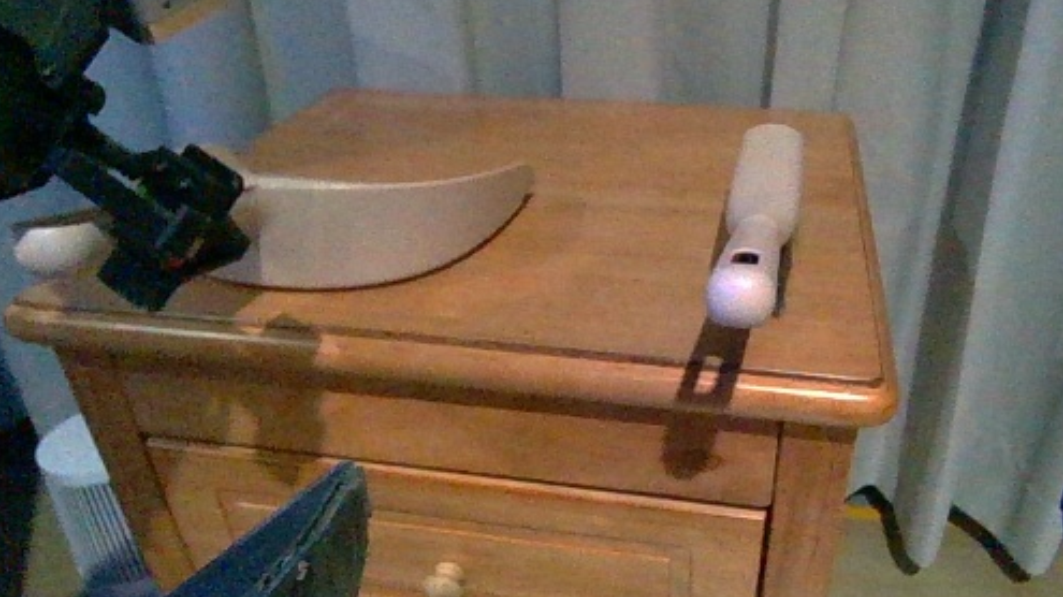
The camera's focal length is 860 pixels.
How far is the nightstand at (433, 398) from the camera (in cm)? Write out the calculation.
Actual size ≈ 44.9 cm
Endpoints: (8, 322), (845, 472)
Apparent size = sqrt((845 - 8)^2 + (472 - 322)^2) = 850 px
Distance from the camera = focal length * actual size / apparent size = 860 * 44.9 / 850 = 45.4 cm
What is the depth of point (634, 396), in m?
0.418
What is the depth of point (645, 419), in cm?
43.7
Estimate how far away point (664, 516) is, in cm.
47.3
